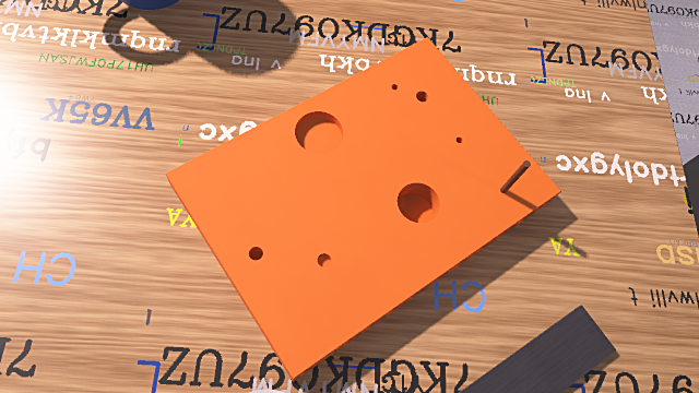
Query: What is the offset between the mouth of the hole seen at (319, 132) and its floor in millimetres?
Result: 8
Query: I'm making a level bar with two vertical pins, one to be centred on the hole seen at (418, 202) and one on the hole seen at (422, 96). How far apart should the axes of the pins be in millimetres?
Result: 81
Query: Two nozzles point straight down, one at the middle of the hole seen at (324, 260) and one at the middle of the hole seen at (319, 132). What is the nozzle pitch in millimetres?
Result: 88
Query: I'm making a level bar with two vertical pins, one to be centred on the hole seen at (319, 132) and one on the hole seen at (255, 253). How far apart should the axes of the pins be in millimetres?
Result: 92
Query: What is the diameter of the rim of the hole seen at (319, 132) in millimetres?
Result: 32
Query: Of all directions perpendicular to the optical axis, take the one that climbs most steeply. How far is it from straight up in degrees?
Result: 66
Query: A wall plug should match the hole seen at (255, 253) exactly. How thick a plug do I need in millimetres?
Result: 9
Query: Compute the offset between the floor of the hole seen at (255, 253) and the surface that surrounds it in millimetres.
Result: 9
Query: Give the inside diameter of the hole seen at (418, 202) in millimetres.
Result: 28
